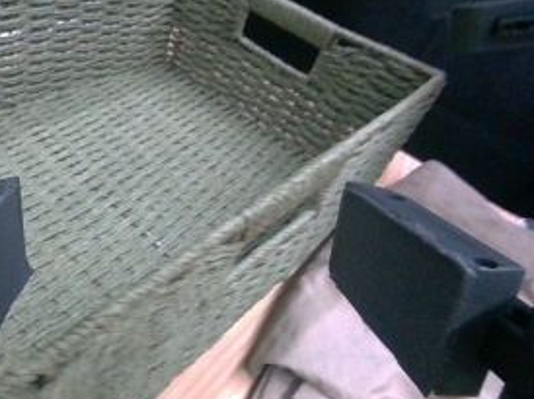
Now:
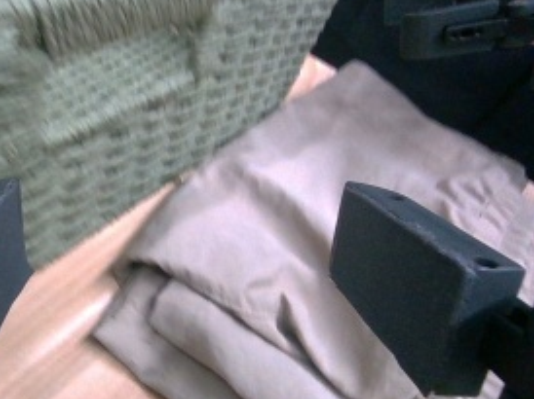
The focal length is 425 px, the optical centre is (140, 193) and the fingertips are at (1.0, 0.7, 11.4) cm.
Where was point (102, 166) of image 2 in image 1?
[245, 288]
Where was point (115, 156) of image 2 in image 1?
[254, 279]
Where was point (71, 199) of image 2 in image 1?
[222, 314]
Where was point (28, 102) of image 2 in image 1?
[223, 269]
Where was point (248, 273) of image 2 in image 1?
[368, 382]
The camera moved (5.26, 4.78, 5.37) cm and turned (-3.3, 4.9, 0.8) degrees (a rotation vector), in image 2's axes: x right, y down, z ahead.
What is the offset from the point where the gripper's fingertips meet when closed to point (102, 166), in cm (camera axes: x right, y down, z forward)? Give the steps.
Match in image 1: (245, 288)
Lens distortion: small
Corrected for the turn = (245, 288) rotated by (3.3, -4.9, -0.8) degrees = (207, 260)
Disparity in x = 207 − 102 = 105 px
Pixels from centre = 207 − 140 = 67 px
Depth = (focal length × move right − pixels from centre × move ahead) ÷ disparity = (425 × 5.26 − 67 × 5.37) ÷ 105 = (2235.5 − 359.79) ÷ 105 = 1875.71 ÷ 105 = 17.9 cm
Right of the camera = (x − centre x) × depth ÷ focal length = (102 − 140) × 17.9 ÷ 425 = -1.6 cm
Down from the camera = (y − centre y) × depth ÷ focal length = (166 − 193) × 17.9 ÷ 425 = -1.1 cm
From the fingertips = (right, down, depth) − fingertips = (-1.6, -1.1, 17.9) − (1.0, 0.7, 11.4) = (-2.6, -1.8, 6.5) cm
Between the fingers? no
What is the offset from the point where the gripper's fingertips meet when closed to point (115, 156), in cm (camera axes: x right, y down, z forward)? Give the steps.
Match in image 1: (254, 279)
Lens distortion: small
Corrected for the turn = (254, 279) rotated by (3.3, -4.9, -0.8) degrees = (216, 251)
Disparity in x = 216 − 115 = 101 px
Pixels from centre = 216 − 140 = 76 px
Depth = (focal length × move right − pixels from centre × move ahead) ÷ disparity = (425 × 5.26 − 76 × 5.37) ÷ 101 = (2235.5 − 408.12) ÷ 101 = 1827.38 ÷ 101 = 18.1 cm
Right of the camera = (x − centre x) × depth ÷ focal length = (115 − 140) × 18.1 ÷ 425 = -1.1 cm
Down from the camera = (y − centre y) × depth ÷ focal length = (156 − 193) × 18.1 ÷ 425 = -1.6 cm
From the fingertips = (right, down, depth) − fingertips = (-1.1, -1.6, 18.1) − (1.0, 0.7, 11.4) = (-2.1, -2.3, 6.7) cm
Between the fingers? no
